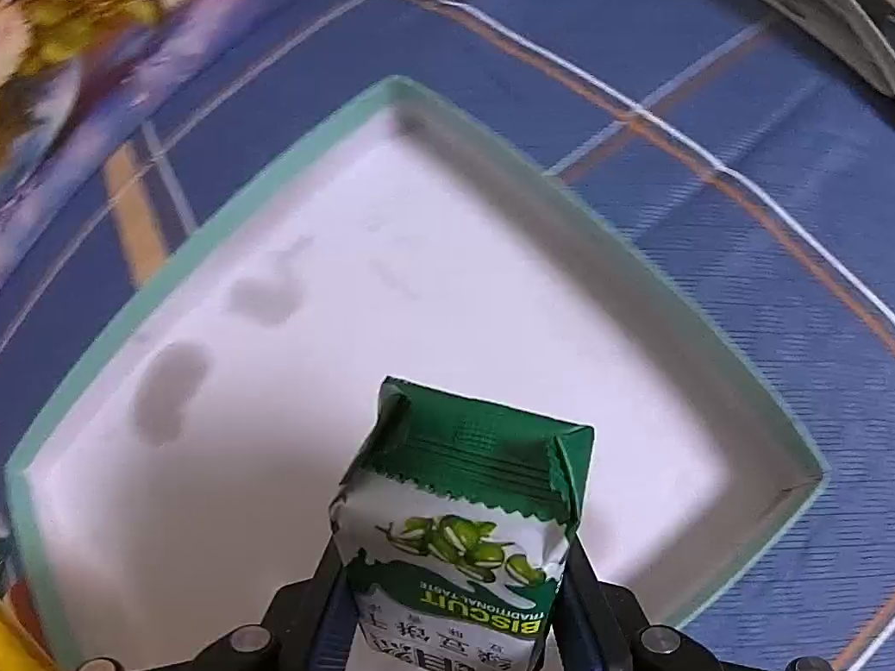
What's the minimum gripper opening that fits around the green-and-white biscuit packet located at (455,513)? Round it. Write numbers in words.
four centimetres
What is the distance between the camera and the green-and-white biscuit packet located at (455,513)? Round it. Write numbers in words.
eight centimetres
